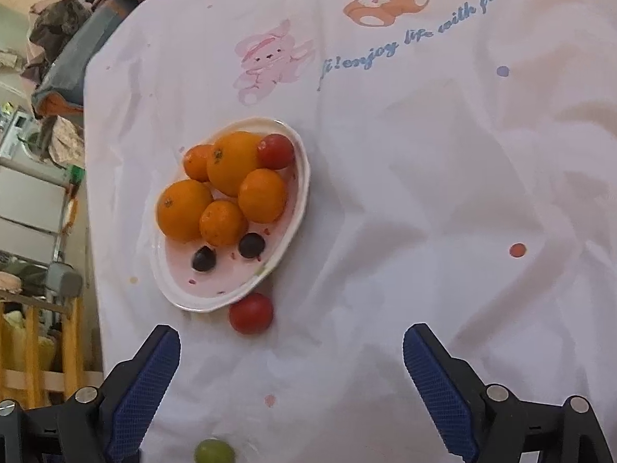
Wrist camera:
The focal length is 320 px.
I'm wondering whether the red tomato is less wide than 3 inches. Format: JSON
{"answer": true}
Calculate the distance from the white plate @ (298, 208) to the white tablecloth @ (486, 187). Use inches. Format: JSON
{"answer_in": 5.3}
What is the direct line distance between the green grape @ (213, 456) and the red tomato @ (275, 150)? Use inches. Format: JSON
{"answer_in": 9.9}
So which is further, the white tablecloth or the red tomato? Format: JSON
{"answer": "red tomato"}
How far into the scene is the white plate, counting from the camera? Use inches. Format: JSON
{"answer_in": 9.4}
